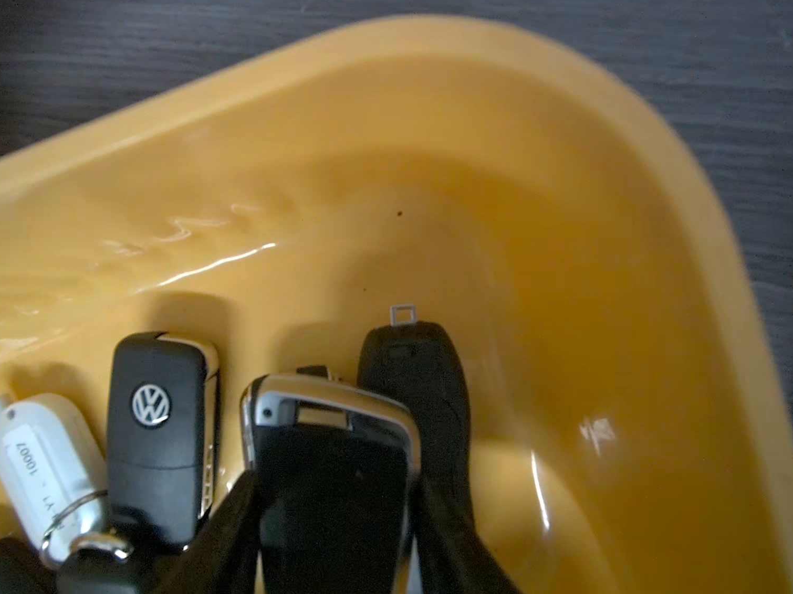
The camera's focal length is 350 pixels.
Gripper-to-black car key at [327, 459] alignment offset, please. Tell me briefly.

I'd say 0.005 m left and 0.021 m up.

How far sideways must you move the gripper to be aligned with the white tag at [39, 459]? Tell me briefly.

Around 0.105 m left.

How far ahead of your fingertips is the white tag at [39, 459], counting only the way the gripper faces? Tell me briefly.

0.018 m in the pointing direction.

